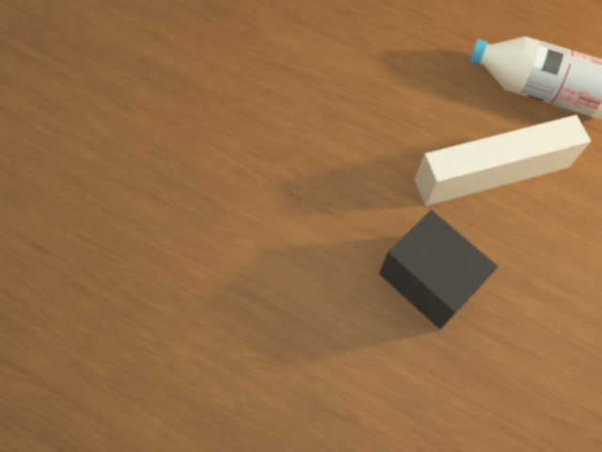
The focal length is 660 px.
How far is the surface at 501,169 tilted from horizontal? Roughly 90°.
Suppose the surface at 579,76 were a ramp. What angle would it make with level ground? Roughly 30°.
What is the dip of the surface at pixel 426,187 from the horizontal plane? Roughly 90°.
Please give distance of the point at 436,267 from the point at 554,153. Roughly 21 centimeters.
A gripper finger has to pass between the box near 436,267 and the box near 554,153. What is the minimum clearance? Roughly 4 centimeters.
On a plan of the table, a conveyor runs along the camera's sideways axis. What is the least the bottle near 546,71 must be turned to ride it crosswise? Roughly 74°.
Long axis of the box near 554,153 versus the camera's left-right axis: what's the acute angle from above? Roughly 17°.
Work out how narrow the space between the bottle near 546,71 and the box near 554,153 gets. Roughly 4 centimeters.
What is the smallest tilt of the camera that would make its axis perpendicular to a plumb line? Roughly 66°.
